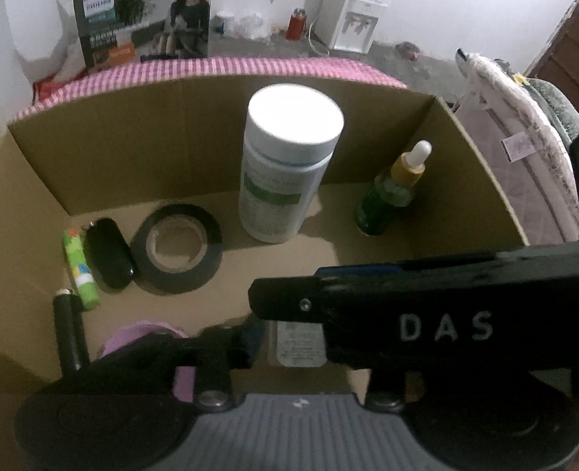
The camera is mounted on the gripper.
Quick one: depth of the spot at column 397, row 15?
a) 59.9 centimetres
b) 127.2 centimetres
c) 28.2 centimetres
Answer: b
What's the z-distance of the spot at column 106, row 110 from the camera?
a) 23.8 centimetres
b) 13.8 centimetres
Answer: b
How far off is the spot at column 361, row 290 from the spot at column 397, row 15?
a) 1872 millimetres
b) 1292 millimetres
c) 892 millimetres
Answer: a
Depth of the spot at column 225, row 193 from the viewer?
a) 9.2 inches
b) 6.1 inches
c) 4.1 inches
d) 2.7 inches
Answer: a
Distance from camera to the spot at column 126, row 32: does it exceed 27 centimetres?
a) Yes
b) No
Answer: a
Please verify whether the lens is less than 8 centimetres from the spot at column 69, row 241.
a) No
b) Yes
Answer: a
